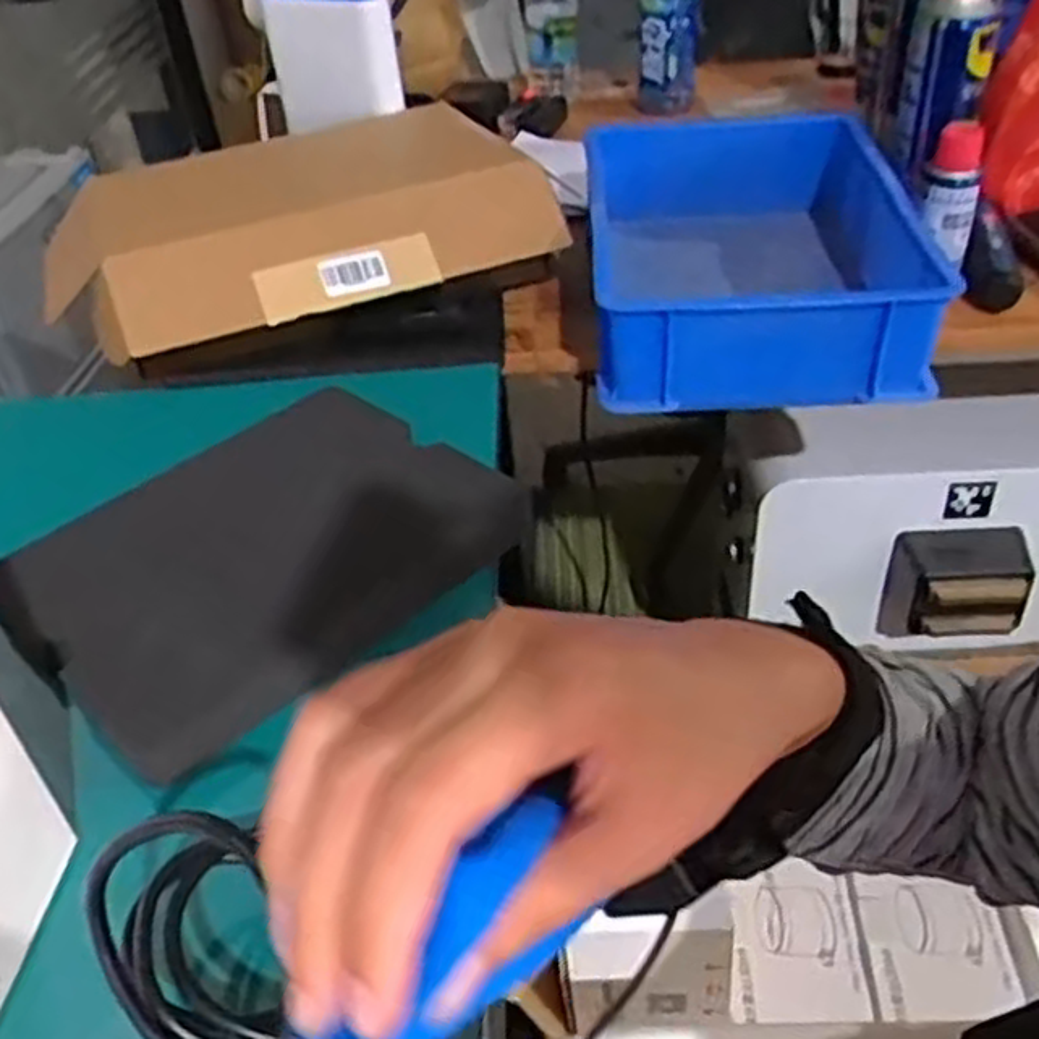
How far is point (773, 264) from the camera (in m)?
0.822
